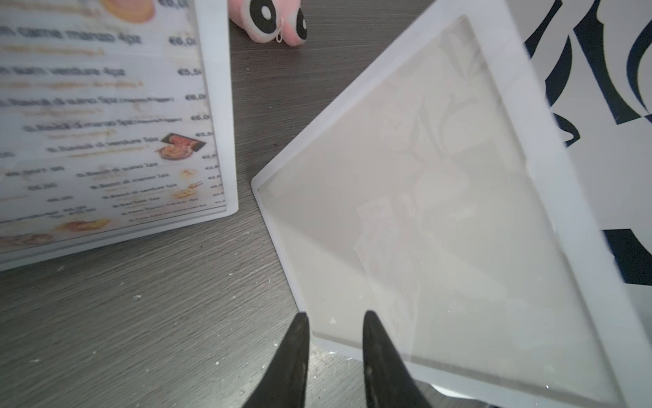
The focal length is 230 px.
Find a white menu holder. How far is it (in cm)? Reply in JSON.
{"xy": [424, 206], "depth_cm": 12.1}
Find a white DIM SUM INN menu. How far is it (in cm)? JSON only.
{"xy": [119, 167], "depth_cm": 12.3}
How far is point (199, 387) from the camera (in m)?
0.186
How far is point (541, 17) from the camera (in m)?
0.406
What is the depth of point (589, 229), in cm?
7.8
